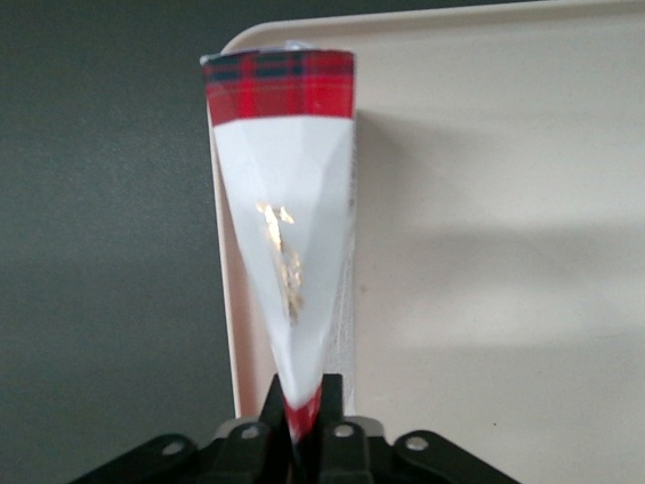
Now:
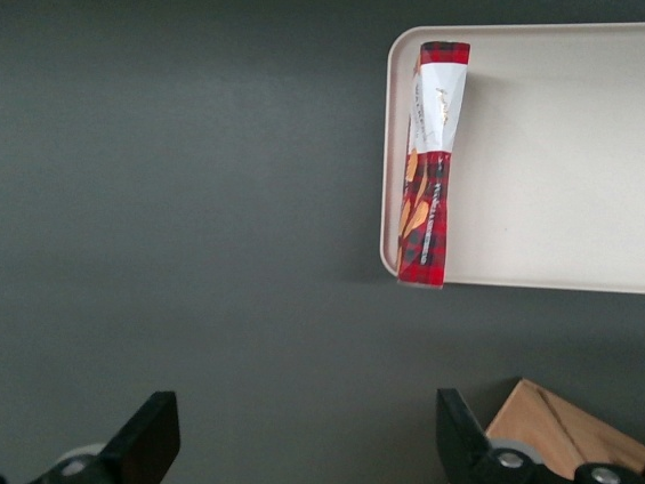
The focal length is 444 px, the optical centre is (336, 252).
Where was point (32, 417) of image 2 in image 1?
out of view
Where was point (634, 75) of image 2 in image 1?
out of view
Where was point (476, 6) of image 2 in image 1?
out of view
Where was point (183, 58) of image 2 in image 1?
out of view
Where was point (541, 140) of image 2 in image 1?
[545, 248]
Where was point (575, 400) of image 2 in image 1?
out of view
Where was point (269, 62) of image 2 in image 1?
out of view
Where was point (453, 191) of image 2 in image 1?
[375, 362]
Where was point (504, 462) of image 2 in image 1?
on the gripper
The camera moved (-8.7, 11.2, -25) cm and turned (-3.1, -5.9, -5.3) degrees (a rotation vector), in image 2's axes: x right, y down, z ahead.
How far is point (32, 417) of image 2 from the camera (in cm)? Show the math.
In image 1: out of view, so can't triangulate
Estimated depth ~ 61.9 cm
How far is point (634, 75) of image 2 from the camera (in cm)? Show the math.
In image 1: out of view, so can't triangulate
Estimated depth ~ 43.1 cm
